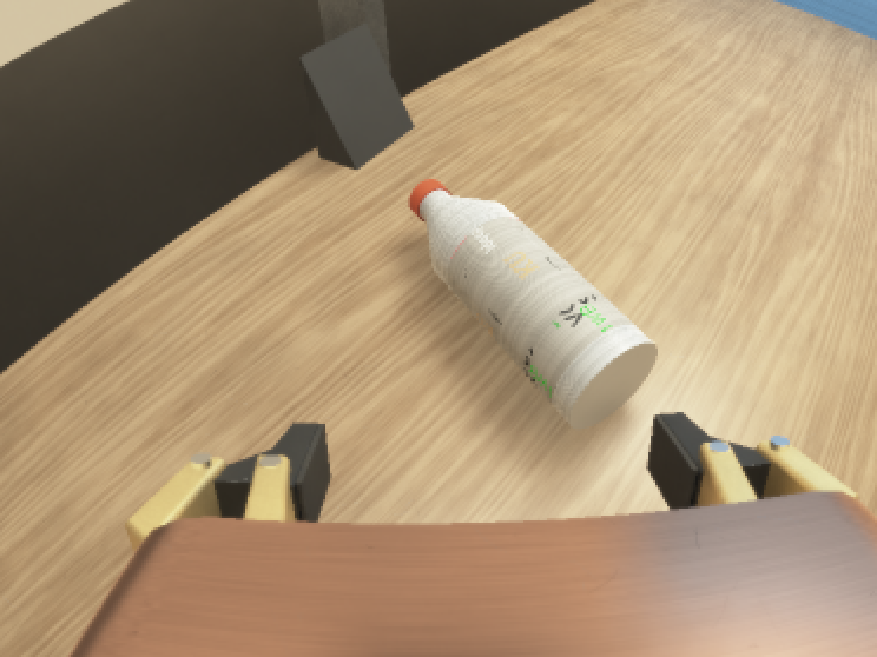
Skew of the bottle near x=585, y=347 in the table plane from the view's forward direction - 27°
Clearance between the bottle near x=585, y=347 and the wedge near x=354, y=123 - 4.5 inches
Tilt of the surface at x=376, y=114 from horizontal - 66°
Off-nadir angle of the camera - 41°
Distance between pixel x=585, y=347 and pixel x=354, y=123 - 13.0 inches
